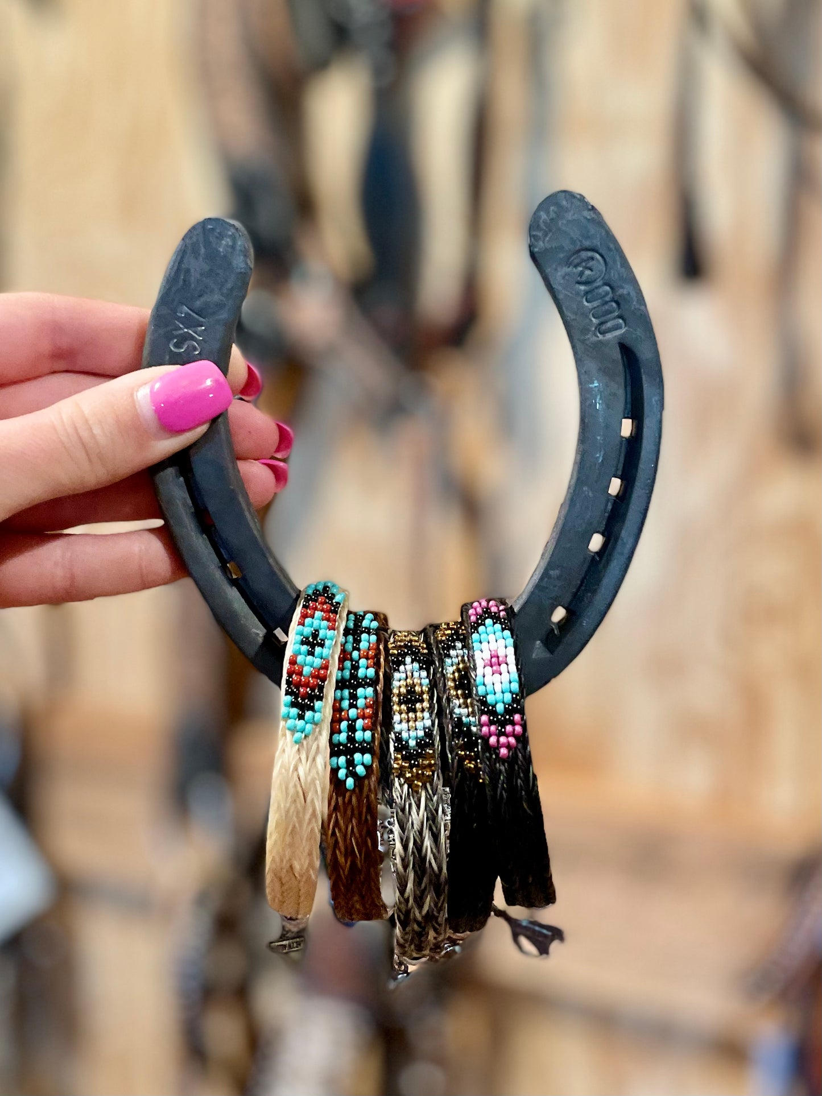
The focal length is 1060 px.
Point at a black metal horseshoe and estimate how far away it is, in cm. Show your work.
Position in the image: (594, 476)
Opposite edges: (156, 467), (660, 427)
Span in the image = sqrt((660 - 156)^2 + (467 - 427)^2) = 506 px
True span ≈ 12.8 cm
Depth = focal length * true span / span in the image = 1060 * 12.8 / 506 = 26.8 cm
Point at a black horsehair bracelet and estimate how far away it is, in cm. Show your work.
Position in the image: (507, 756)
Opposite edges: (482, 599), (531, 908)
Span in the image = sqrt((531 - 482)^2 + (908 - 599)^2) = 313 px
True span ≈ 7.4 cm
Depth = focal length * true span / span in the image = 1060 * 7.4 / 313 = 25.1 cm
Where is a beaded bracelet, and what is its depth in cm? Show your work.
Position in the image: (305, 753)
Opposite edges: (288, 927), (321, 582)
Span in the image = sqrt((321 - 288)^2 + (927 - 582)^2) = 347 px
True span ≈ 8.2 cm
Depth = focal length * true span / span in the image = 1060 * 8.2 / 347 = 25.0 cm
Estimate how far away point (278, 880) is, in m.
0.252
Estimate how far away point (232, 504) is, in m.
0.271
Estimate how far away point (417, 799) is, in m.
0.250
